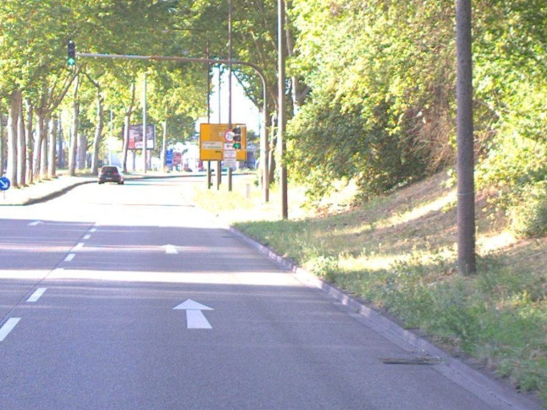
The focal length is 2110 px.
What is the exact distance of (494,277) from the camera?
25408 millimetres

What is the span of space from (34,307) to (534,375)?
10330 mm

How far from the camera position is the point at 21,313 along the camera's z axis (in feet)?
75.1

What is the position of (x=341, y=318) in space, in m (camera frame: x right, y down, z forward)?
(0.73, 1.21, 22.72)

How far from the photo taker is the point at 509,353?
54.0 feet

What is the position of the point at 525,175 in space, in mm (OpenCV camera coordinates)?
(4030, -464, 33914)

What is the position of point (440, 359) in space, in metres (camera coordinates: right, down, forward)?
(1.39, 1.28, 17.68)

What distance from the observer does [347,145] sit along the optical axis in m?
58.2

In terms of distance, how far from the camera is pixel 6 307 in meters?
23.9

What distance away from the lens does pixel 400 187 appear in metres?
58.8

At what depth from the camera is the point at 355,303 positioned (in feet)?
83.7

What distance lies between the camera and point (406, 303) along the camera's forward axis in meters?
22.8

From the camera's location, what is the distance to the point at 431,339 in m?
19.6
